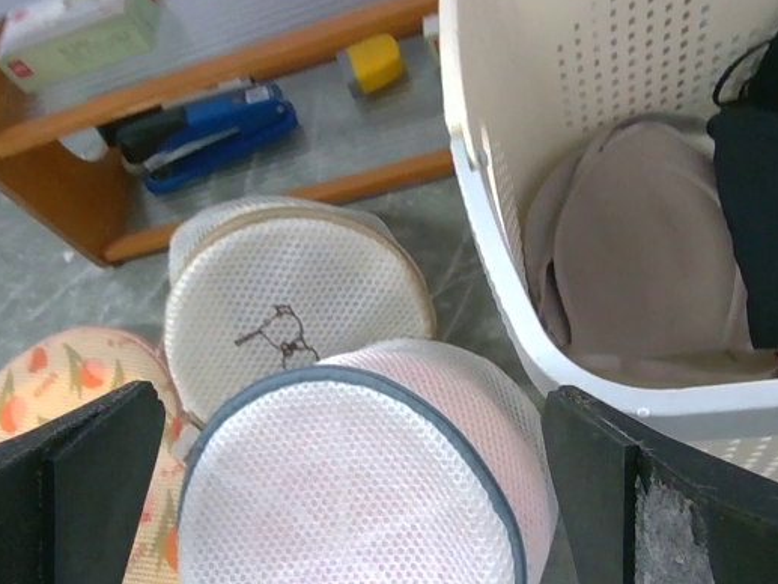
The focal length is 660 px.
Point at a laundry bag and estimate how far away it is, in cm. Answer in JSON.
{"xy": [295, 276], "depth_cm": 36.5}
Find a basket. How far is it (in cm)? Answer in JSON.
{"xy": [610, 33], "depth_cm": 36.6}
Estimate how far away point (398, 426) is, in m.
0.27
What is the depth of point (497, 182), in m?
0.32
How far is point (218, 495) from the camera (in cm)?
29.9
